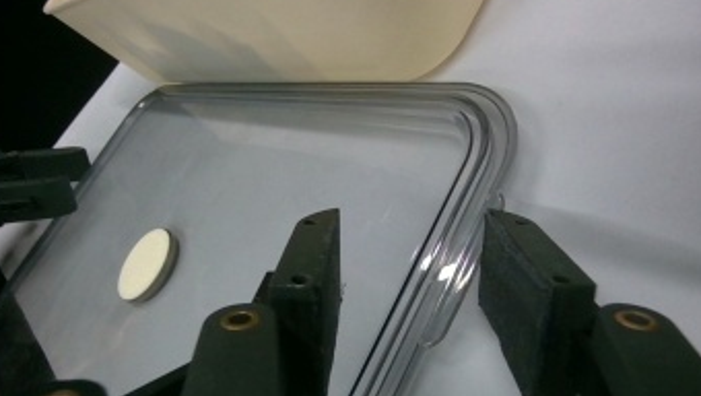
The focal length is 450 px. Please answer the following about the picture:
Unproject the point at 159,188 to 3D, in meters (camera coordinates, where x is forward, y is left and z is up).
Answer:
(0.250, 0.104, 0.005)

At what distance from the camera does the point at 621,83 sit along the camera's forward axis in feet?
0.388

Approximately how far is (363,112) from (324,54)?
0.026m

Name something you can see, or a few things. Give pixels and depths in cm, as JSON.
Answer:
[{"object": "disc", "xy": [147, 265], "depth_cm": 20.6}]

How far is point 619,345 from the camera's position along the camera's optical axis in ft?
0.190

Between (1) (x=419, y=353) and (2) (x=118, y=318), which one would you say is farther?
(2) (x=118, y=318)

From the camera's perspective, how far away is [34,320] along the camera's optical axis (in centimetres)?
25.8

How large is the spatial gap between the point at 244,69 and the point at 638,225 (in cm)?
18.5

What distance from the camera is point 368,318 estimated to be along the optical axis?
127 mm

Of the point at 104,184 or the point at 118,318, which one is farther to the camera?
the point at 104,184

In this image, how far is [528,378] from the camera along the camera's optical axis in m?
0.072

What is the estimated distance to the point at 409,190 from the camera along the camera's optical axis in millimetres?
143

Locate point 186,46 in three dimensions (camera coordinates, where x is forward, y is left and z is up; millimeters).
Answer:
(235, 83, 77)

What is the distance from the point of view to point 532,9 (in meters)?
0.153

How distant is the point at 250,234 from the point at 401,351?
89mm

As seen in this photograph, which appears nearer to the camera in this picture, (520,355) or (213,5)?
(520,355)

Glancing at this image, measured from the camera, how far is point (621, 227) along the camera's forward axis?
0.325 feet

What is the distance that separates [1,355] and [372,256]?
0.246 meters
